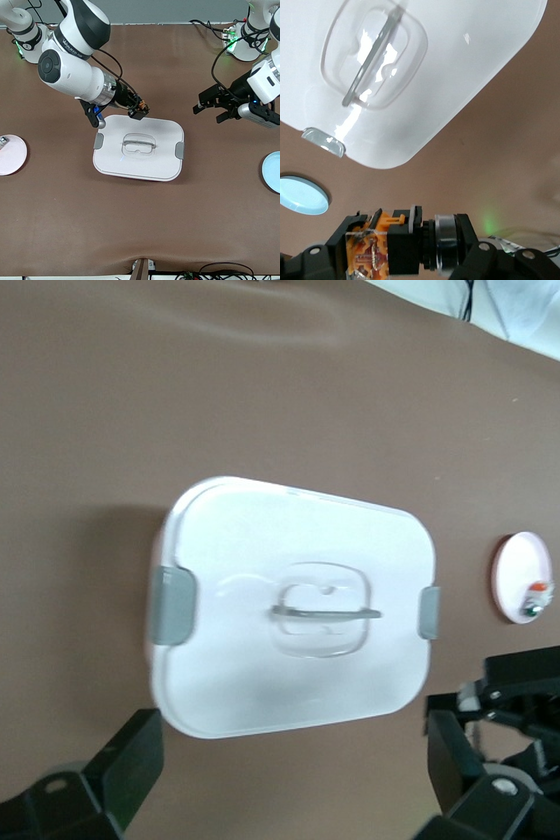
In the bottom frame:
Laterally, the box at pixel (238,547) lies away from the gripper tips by 6.7 cm to the left.
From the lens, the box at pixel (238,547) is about 40.9 cm away.
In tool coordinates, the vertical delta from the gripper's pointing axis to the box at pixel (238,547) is 5.6 cm up.
